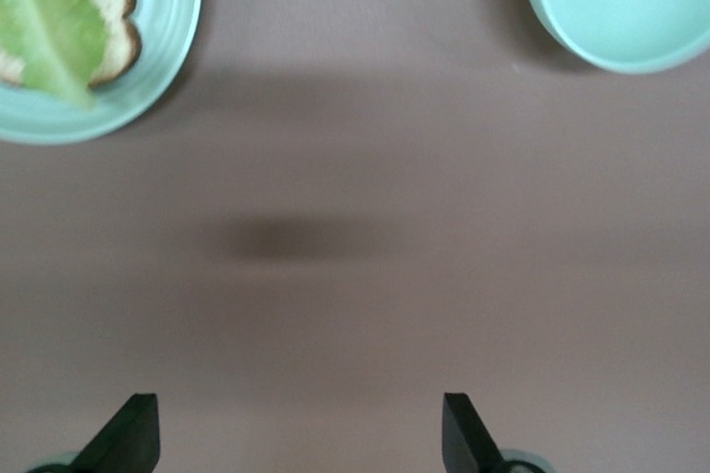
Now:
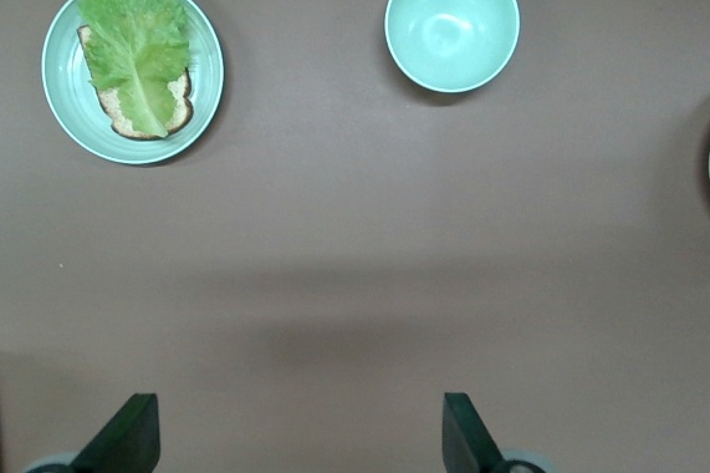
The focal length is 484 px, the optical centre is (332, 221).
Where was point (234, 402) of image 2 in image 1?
[213, 461]
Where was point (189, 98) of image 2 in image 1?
[134, 20]
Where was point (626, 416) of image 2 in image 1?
[692, 466]
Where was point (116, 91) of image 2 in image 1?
out of view
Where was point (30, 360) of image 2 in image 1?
out of view
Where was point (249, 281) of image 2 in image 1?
[238, 318]
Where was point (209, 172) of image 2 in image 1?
[173, 153]
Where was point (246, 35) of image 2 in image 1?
out of view
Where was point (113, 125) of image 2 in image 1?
out of view
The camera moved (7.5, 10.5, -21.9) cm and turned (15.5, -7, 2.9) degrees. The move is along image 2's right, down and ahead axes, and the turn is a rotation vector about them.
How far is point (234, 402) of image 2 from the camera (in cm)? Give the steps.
In image 1: (213, 461)
Lens distortion: small
Without the rotation = (213, 461) rotated by (-15.5, 7, -2.9) degrees = (275, 652)
Disparity in y = 652 − 402 = 250 px
Pixels from centre = 652 − 221 = 431 px
Depth = (focal length × move down − pixels from centre × move ahead) / disparity = (484 × 10.5 − 431 × (-21.9)) / 250 = (5082 − (-9438.9)) / 250 = 14520.9 / 250 = 58.1 cm
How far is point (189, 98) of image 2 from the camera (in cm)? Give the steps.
In image 1: (134, 20)
Lens distortion: small
Without the rotation = (134, 20) rotated by (-15.5, 7, -2.9) degrees = (205, 174)
Disparity in y = 174 − 98 = 76 px
Pixels from centre = 174 − 221 = -47 px
Depth = (focal length × move down − pixels from centre × move ahead) / disparity = (484 × 10.5 − (-47) × (-21.9)) / 76 = (5082 − 1029.3) / 76 = 4052.7 / 76 = 53.3 cm
